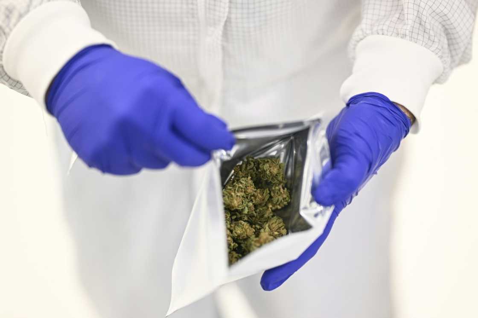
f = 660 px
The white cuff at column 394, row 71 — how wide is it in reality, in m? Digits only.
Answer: 0.075
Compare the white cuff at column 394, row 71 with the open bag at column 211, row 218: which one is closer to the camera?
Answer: open bag
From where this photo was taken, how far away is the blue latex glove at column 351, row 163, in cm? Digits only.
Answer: 53.4
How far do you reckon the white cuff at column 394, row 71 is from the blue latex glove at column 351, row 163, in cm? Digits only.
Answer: 11.4
